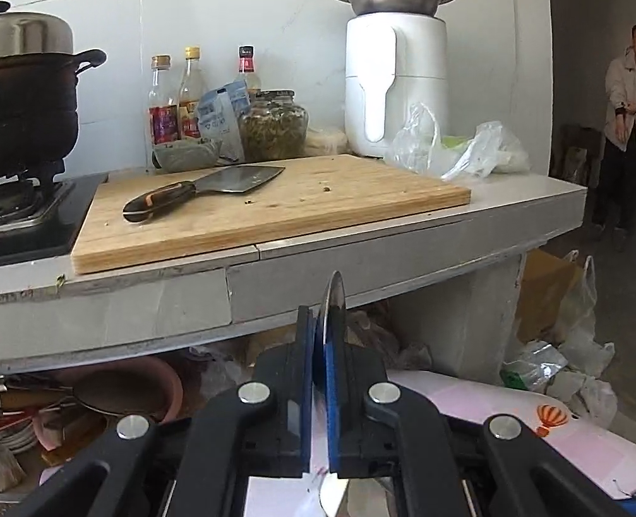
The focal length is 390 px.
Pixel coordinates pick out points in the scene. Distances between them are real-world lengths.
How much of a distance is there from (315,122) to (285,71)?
14.7 cm

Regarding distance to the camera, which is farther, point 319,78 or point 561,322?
point 561,322

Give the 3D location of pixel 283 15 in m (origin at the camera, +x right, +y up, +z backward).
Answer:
(-0.082, 0.559, -0.770)

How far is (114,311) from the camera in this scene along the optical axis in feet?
0.980

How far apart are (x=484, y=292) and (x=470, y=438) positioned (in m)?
0.567

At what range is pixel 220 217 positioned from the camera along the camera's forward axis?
0.361m

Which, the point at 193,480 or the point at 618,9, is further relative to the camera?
the point at 618,9

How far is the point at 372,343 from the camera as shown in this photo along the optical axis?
72.9 cm

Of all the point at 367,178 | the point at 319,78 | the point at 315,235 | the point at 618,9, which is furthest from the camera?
the point at 618,9

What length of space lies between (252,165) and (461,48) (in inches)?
32.31

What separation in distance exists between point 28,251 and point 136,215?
0.427ft

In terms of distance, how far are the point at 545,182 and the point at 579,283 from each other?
2.747 feet

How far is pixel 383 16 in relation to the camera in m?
0.630

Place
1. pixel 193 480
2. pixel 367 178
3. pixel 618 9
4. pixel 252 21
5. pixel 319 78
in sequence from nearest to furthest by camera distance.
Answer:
pixel 193 480 → pixel 367 178 → pixel 252 21 → pixel 319 78 → pixel 618 9

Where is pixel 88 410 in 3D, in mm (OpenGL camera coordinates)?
(-373, -258, -520)

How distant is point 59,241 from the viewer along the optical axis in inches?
13.32

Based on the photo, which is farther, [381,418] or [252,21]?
[252,21]

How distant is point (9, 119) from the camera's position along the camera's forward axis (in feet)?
1.105

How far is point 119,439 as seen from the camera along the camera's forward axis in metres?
0.064

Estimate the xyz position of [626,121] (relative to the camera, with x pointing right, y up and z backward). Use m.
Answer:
(3.027, 1.247, -2.721)

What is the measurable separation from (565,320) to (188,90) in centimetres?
140.9

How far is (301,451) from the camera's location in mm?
70

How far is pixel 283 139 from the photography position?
65.2 cm
